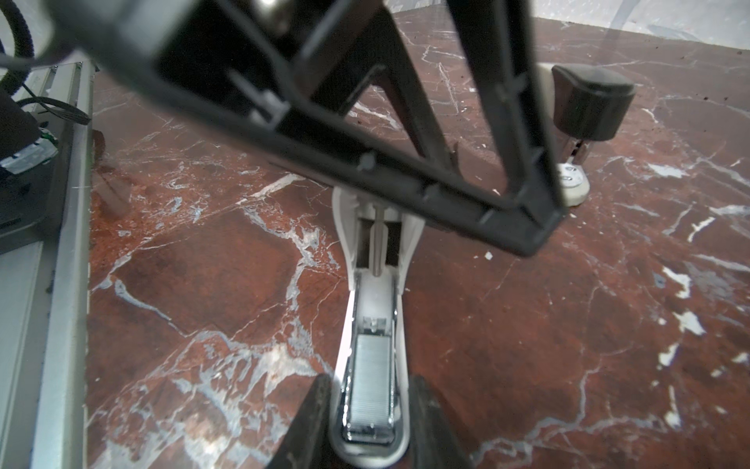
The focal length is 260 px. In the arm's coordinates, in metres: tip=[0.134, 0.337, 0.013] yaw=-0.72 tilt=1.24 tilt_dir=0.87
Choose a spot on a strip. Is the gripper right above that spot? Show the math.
Strip: pixel (371, 366)
Going straight down, the gripper lands at: (362, 387)
Offset right in the image ≈ 0.003 m
Offset up in the image ≈ 0.004 m
Image right, in the arm's axes = (cos(yaw), sin(yaw)) = (cos(-0.72), sin(-0.72)) = (0.752, -0.659)
Image up, in the arm's axes = (-sin(yaw), cos(yaw)) = (0.659, 0.752)
Move = offset right × image right + offset up × image up = 0.003 × (0.752, -0.659) + 0.004 × (0.659, 0.752) = (0.005, 0.001) m
Target = tip + move = (0.134, 0.337) + (0.005, 0.001) = (0.139, 0.338) m
Length of the move = √(0.005² + 0.001²) = 0.005 m
Lined up (within 0.02 m)? 0.005 < 0.02, so yes
